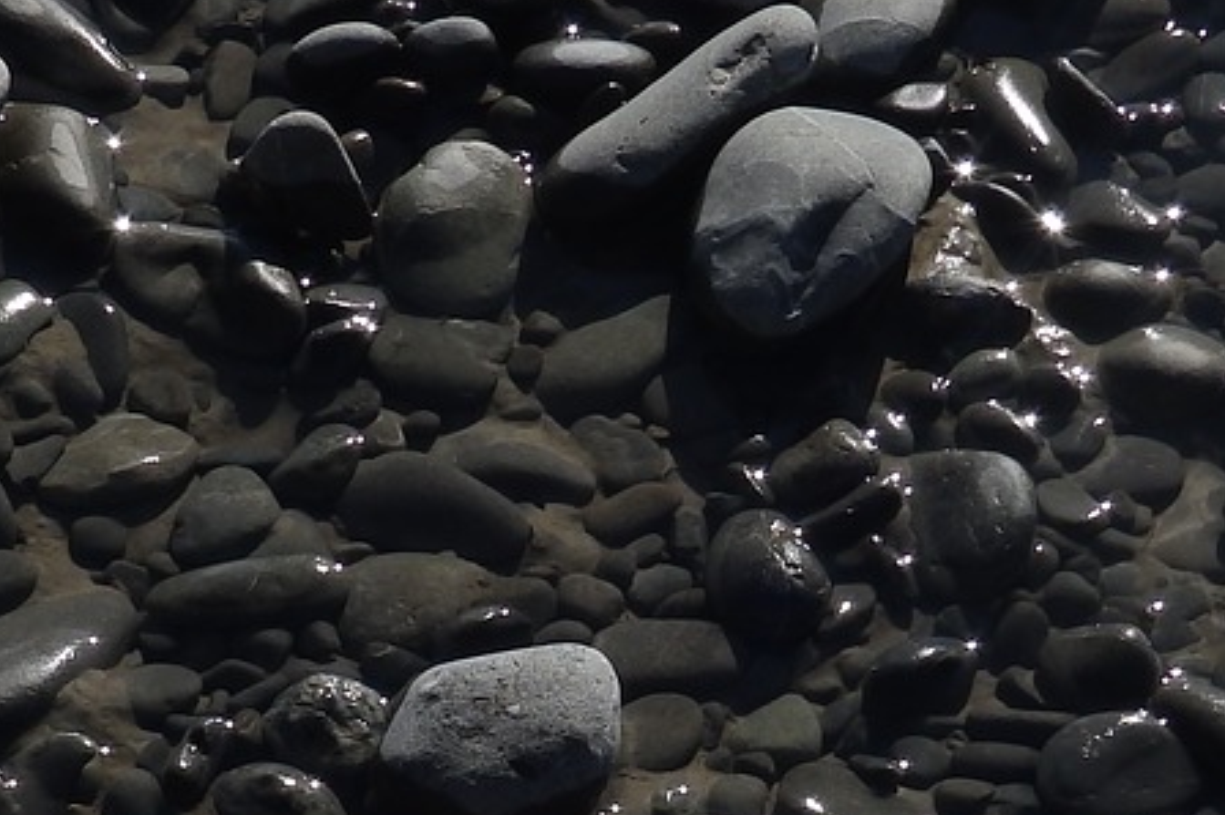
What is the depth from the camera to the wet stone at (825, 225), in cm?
325.6
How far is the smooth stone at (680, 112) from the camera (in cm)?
334.8
